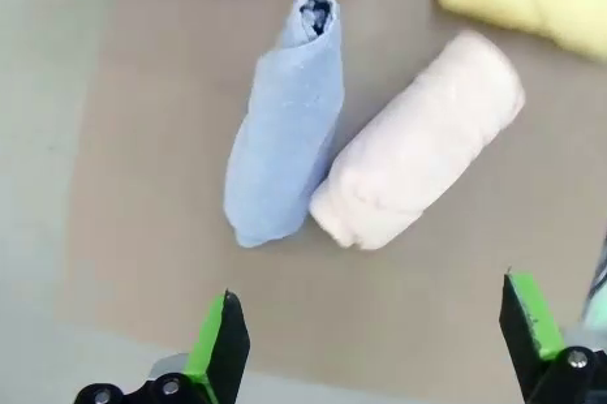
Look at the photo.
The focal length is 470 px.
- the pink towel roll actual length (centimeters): 21.9
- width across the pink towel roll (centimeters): 9.0
